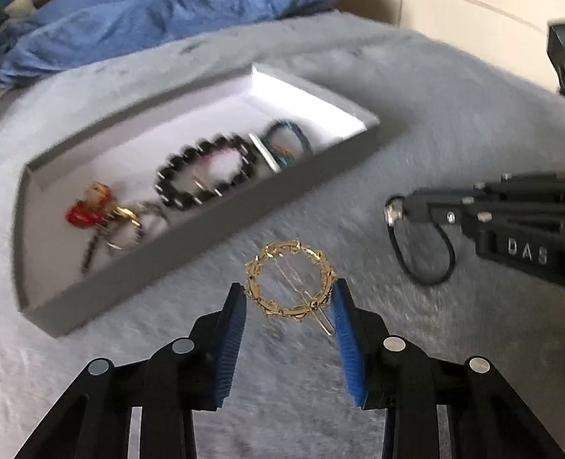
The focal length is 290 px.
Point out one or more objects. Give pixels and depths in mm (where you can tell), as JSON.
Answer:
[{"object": "black bead bracelet", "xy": [205, 176]}, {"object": "black cord", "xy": [425, 254]}, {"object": "blue quilt", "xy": [177, 20], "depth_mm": 696}, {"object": "shallow grey tray", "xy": [205, 238], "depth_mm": 173}, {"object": "teal bracelet", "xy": [288, 141]}, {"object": "grey bed", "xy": [456, 105], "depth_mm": 333}]

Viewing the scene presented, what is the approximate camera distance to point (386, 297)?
0.518 feet

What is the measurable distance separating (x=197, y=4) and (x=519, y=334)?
1057 millimetres

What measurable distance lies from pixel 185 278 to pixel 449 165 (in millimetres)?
245

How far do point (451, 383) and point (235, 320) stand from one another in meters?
0.075

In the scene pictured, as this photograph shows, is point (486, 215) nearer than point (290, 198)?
Yes

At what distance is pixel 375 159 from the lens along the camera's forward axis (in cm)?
24.3

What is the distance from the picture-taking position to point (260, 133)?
0.270 meters

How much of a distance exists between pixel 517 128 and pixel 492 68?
32.6cm

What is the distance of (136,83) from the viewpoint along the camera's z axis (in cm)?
41.0

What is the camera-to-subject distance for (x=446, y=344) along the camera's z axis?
134mm

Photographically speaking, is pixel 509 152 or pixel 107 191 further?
pixel 509 152

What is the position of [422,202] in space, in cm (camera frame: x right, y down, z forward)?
(8.6, -1.6, 16.5)

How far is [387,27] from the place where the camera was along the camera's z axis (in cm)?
68.8

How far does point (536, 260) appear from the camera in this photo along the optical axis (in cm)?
8.2

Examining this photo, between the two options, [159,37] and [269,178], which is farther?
[159,37]

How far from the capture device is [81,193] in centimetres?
22.3

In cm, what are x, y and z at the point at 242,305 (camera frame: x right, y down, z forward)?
(-1.6, 3.0, 11.1)
